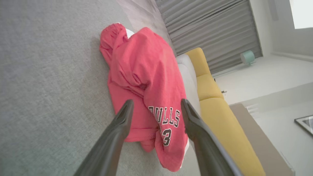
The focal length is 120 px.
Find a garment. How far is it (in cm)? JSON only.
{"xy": [146, 80], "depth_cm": 14.1}
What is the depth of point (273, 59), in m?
2.559
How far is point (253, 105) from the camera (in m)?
1.653
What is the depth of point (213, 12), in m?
2.913
